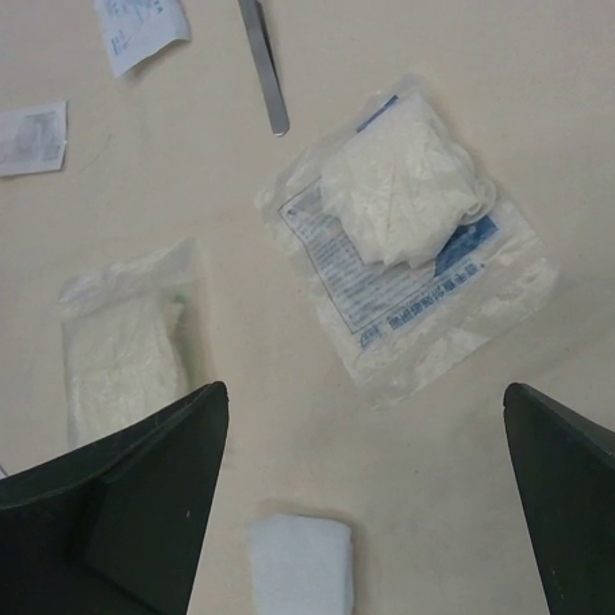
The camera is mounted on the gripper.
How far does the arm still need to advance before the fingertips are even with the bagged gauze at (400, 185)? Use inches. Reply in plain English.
The axial distance from the jaws to the bagged gauze at (400, 185) is 4.7 inches.

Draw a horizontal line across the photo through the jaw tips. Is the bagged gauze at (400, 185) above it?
Yes.

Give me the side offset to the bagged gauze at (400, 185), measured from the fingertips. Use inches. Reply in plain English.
The horizontal offset in the image from the tool tip to the bagged gauze at (400, 185) is 0.6 inches right.

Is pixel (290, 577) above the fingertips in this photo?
No.

